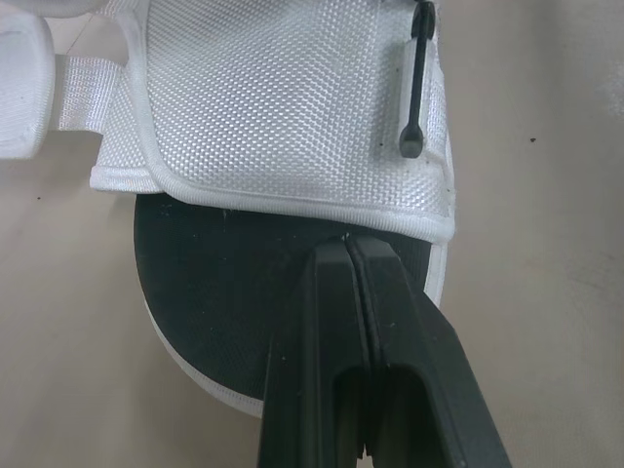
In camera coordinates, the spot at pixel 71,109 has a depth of 151 mm.
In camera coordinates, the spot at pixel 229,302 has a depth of 102 mm.
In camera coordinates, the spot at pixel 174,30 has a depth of 128 mm.
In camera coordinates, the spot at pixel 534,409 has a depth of 109 mm.
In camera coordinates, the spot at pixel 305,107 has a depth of 100 mm.
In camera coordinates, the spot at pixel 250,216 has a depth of 106 mm.
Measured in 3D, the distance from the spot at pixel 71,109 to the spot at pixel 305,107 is 109 mm.
